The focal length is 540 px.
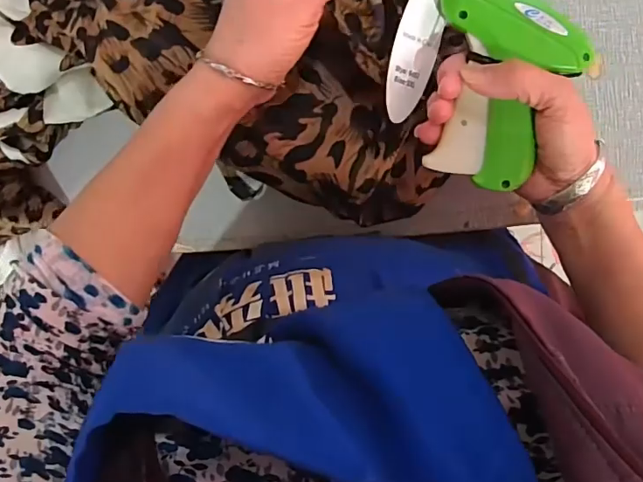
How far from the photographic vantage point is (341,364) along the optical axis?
239 mm

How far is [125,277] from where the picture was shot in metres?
0.292

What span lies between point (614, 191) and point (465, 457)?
0.216 meters

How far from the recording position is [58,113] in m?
0.420

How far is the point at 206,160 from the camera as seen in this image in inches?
11.95

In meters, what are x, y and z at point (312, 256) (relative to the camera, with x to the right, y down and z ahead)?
(-0.006, 0.010, 0.352)

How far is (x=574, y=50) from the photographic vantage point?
284 millimetres

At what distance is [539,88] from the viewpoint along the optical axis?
0.276m

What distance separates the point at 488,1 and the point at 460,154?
0.094 meters

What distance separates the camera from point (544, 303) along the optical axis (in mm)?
219

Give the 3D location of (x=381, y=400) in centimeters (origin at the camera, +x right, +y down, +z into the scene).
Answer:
(2.3, 6.5, 21.0)

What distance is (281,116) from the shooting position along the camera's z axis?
35.4 centimetres

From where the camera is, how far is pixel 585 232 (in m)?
0.319

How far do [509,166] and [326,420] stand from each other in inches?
7.60

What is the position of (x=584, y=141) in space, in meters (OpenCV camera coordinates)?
(0.160, -0.058, 0.297)
